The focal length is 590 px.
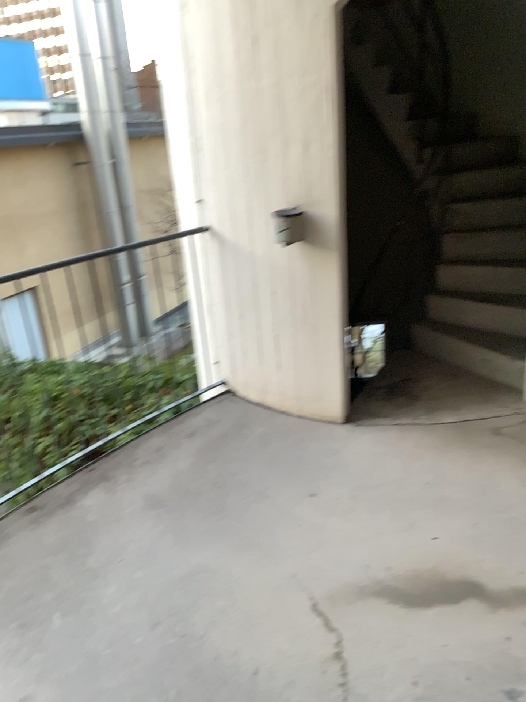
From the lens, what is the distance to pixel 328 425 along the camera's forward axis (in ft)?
10.4

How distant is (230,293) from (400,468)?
1.39 metres

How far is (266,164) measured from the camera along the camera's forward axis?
2934mm

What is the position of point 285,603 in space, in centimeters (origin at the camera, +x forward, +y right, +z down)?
(201, 8, 89)

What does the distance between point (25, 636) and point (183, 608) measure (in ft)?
1.73

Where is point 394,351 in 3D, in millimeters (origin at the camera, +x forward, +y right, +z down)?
(4160, 944, 55)

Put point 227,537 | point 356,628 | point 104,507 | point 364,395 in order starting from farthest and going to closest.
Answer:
point 364,395 > point 104,507 > point 227,537 > point 356,628

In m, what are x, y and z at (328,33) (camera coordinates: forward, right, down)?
(2.52, 0.29, -1.33)

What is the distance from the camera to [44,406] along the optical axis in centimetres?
276

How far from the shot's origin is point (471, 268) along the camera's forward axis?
13.1ft

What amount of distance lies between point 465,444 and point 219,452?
48.1 inches

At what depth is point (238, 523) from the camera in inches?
95.3

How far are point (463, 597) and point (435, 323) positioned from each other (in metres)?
2.37

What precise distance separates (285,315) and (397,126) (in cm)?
205

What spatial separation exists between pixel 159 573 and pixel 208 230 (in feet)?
6.45

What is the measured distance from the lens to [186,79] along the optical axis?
319 cm

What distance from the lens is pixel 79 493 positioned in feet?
8.81

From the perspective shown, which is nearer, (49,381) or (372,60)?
(49,381)

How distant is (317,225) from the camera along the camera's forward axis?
2.84m

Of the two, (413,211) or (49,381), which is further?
(413,211)

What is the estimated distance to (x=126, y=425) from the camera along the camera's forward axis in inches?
124

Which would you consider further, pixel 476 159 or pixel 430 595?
pixel 476 159

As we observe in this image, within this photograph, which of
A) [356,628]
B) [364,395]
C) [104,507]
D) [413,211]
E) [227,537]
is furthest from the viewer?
[413,211]
